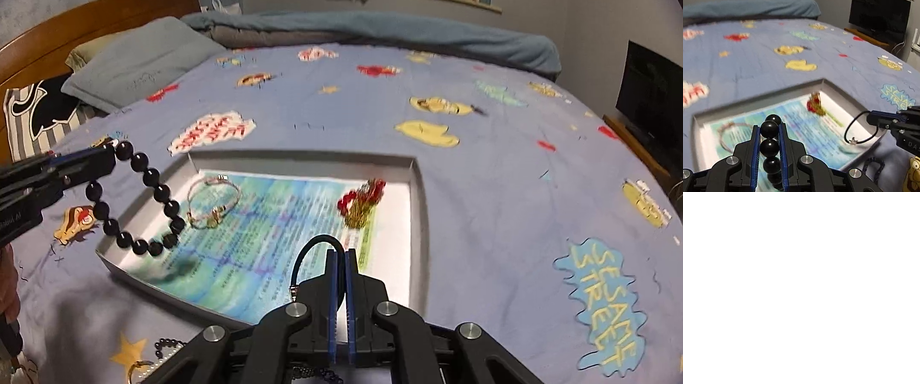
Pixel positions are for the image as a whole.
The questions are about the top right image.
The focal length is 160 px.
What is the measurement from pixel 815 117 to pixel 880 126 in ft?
0.447

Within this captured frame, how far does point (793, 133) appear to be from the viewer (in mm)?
269

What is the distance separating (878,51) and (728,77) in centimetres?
76.0

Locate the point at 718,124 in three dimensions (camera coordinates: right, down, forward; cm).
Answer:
(-14.7, 5.3, 25.3)

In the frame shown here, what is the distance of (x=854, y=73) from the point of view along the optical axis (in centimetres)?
50.1

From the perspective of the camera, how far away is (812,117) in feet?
1.011

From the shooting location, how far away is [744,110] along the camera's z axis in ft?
0.923

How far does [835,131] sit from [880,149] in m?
0.095

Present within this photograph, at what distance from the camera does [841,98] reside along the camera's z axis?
339 mm

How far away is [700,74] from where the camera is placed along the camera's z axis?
37.5 cm

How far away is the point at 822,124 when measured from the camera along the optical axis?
298mm

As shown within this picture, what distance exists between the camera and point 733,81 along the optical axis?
1.211 feet

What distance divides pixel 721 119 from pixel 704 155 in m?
0.079

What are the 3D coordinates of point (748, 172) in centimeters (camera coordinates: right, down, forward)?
(-2.4, 3.7, 6.8)

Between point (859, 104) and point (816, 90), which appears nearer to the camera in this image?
point (859, 104)

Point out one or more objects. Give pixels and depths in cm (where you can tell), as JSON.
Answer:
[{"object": "black bead bracelet", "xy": [769, 147]}, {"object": "TV", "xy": [878, 14], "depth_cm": 132.6}]

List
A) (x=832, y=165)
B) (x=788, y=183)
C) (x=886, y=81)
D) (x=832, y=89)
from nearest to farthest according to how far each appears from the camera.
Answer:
(x=788, y=183) < (x=832, y=165) < (x=832, y=89) < (x=886, y=81)

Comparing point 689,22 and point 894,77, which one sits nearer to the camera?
point 894,77
